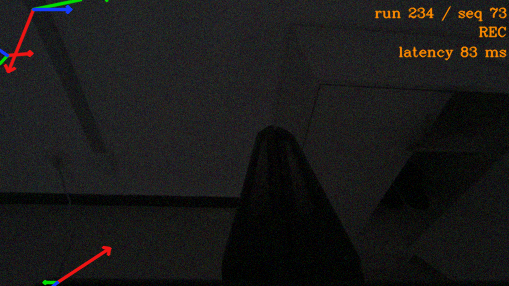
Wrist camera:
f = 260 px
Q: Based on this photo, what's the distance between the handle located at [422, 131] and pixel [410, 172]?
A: roughly 44.1 cm
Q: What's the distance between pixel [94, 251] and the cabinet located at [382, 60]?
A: roughly 121.2 cm
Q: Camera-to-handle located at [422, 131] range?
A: roughly 57.3 cm
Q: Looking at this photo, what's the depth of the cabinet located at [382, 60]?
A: roughly 55.7 cm
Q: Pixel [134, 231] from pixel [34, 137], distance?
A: roughly 51.7 cm
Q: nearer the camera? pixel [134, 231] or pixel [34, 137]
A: pixel [34, 137]
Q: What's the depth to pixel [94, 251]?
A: roughly 104.9 cm
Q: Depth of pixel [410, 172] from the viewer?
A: roughly 94.2 cm
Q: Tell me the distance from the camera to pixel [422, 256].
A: roughly 98.2 cm
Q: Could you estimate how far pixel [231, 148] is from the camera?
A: roughly 99.1 cm
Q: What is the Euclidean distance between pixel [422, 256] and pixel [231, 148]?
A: roughly 83.9 cm
